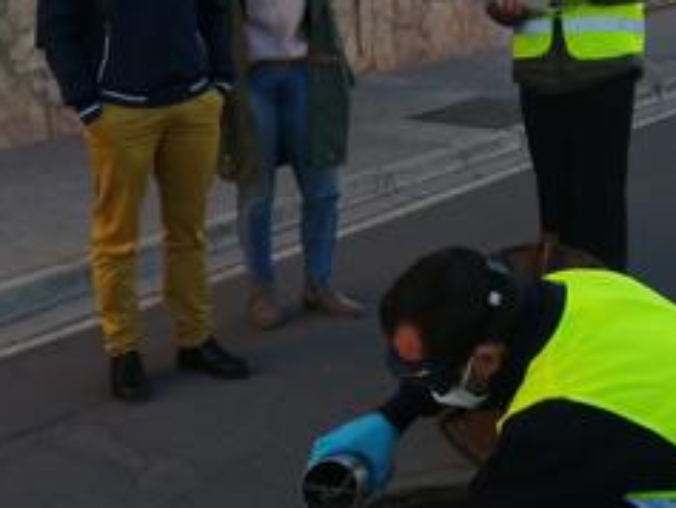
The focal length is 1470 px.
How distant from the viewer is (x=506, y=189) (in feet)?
28.7

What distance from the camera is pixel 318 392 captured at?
5.38 m

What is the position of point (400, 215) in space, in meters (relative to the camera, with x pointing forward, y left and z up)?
(8.15, -0.35, 0.21)

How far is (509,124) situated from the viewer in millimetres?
10341

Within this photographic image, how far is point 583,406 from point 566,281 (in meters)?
0.44

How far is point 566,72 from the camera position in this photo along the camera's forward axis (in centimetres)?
565

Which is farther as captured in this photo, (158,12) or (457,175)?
(457,175)

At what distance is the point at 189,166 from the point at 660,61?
897 cm

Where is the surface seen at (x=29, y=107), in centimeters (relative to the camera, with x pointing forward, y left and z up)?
(962, 193, 93)

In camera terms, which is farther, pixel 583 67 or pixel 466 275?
pixel 583 67

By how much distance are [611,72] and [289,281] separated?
77.6 inches

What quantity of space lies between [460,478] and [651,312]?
5.96 ft

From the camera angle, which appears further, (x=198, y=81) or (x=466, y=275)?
(x=198, y=81)

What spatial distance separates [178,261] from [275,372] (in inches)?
21.8

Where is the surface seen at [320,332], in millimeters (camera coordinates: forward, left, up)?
(6097, 68, -323)

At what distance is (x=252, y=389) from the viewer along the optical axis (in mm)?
5445

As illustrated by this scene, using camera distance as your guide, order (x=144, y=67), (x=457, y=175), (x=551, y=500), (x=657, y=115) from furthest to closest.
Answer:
(x=657, y=115)
(x=457, y=175)
(x=144, y=67)
(x=551, y=500)

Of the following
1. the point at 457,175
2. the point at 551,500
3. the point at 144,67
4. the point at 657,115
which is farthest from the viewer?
the point at 657,115

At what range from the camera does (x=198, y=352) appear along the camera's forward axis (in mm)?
5617

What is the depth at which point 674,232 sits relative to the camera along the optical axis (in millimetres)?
7533

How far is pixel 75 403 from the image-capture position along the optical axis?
5.36 meters

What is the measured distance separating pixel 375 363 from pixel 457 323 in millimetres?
3073

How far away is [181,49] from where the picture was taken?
17.1ft
